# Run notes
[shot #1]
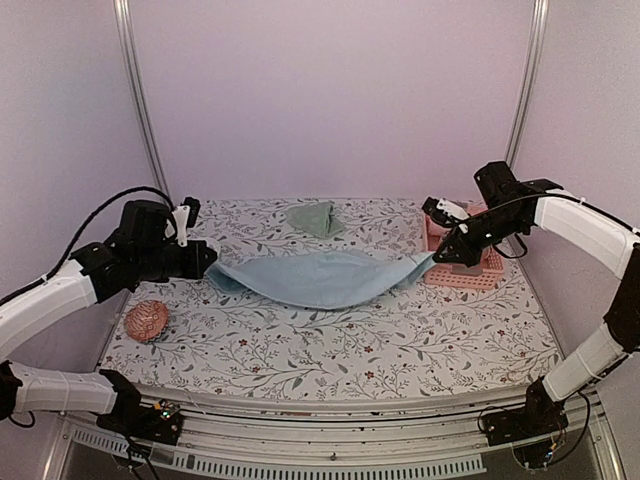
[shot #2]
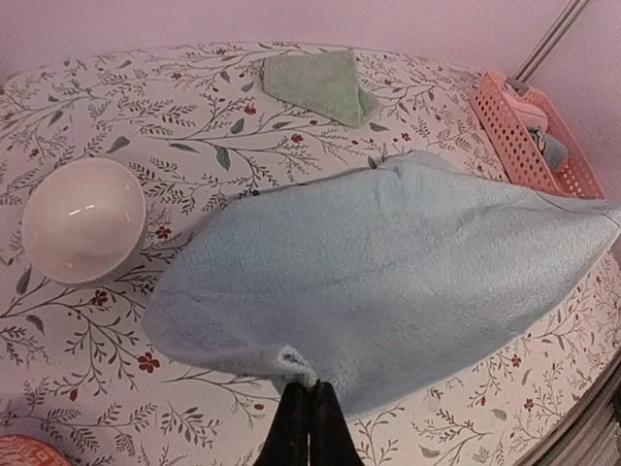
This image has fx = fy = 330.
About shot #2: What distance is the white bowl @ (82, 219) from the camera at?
roughly 26.7 centimetres
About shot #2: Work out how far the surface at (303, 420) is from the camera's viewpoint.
roughly 7.4 centimetres
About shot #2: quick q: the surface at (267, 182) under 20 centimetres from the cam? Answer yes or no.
no
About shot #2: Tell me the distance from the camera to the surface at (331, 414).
roughly 7.3 centimetres
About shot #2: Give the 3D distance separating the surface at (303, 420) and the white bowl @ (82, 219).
roughly 29.3 centimetres
